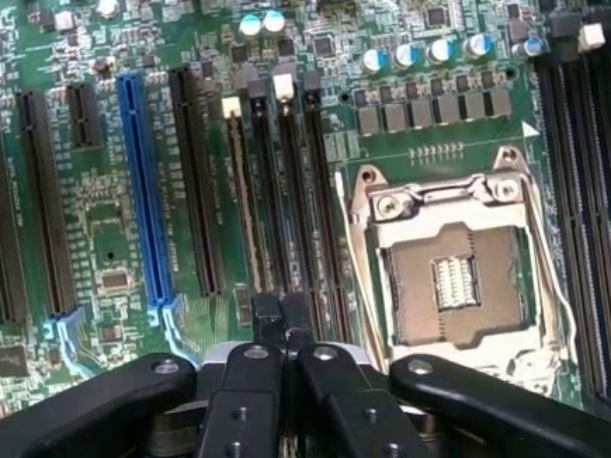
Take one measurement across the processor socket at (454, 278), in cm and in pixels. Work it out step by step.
Actual size ≈ 7.3 cm
Edge pixels: (370, 289), (552, 267)
Apparent size = √((552 - 370)² + (289 - 267)²) = 183 px
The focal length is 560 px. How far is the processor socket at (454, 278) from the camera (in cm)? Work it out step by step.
Distance = focal length × actual size / apparent size = 560 × 7.3 / 183 = 22.3 cm
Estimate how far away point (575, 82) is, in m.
0.212
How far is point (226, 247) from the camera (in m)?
0.222
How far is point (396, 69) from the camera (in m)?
0.220
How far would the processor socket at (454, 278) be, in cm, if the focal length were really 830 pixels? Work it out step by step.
Distance = focal length × actual size / apparent size = 830 × 7.3 / 183 = 33.1 cm
